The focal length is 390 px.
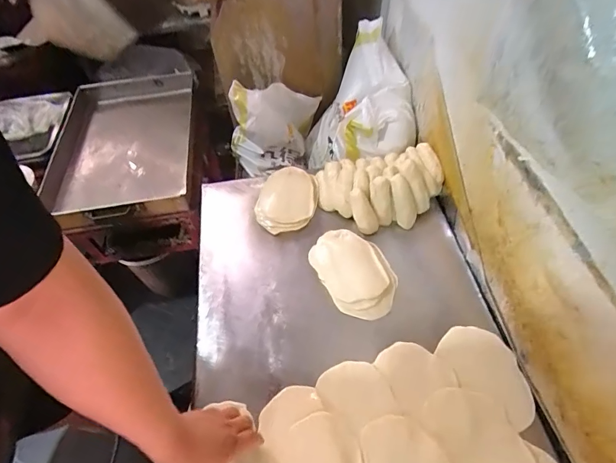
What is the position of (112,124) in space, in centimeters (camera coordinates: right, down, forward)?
(-65.0, -35.4, 129.7)

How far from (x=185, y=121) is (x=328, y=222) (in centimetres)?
61.4

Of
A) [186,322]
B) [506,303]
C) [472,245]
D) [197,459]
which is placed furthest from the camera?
[186,322]

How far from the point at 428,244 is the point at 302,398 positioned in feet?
1.489

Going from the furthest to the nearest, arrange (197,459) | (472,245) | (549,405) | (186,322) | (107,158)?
(186,322) > (107,158) > (472,245) > (549,405) > (197,459)

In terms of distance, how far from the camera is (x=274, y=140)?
49.64 inches

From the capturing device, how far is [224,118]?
6.039 feet

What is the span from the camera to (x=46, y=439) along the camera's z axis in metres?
1.221

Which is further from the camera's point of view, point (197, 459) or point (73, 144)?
point (73, 144)

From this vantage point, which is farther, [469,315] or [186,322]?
[186,322]

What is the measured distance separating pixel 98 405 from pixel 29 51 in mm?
1853

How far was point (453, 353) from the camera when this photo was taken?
74.2cm

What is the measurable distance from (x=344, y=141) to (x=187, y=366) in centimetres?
86.5

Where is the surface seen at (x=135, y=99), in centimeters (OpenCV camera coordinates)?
(-59.8, -45.7, 135.2)

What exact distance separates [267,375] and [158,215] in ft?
1.861

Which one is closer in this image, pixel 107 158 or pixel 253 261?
pixel 253 261

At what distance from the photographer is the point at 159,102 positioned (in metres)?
1.330

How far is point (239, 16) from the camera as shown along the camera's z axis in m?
1.101

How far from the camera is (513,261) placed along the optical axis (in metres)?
0.703

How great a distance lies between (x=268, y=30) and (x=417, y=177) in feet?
1.949

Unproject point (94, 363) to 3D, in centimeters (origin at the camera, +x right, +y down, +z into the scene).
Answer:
(-22.1, 13.6, 40.4)

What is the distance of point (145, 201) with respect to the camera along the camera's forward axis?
3.354 ft

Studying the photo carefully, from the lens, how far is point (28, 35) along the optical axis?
1.670 m
